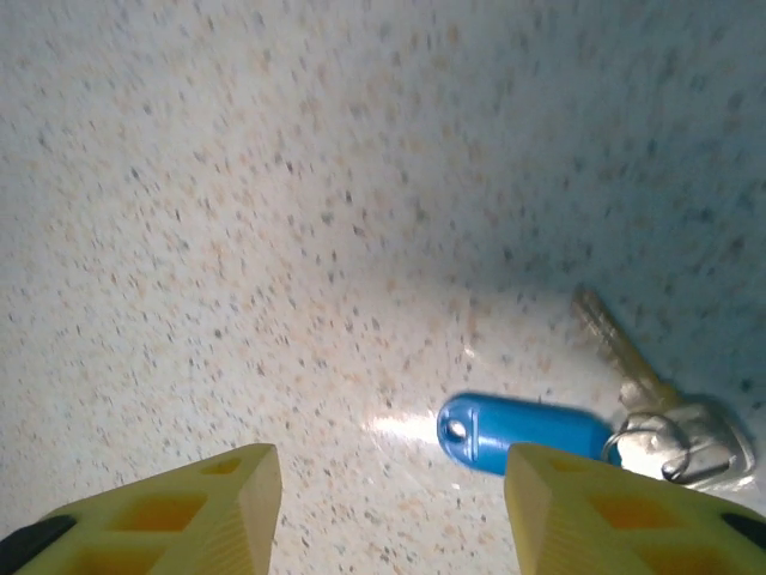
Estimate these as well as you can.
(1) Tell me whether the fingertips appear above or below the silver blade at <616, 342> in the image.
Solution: Below.
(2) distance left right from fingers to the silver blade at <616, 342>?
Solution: 54 mm right.
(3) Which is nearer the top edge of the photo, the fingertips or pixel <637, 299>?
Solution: Pixel <637, 299>.
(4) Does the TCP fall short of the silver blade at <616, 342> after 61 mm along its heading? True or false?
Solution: False.
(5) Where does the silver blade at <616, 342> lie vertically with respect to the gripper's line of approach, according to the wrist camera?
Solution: 13 mm up.
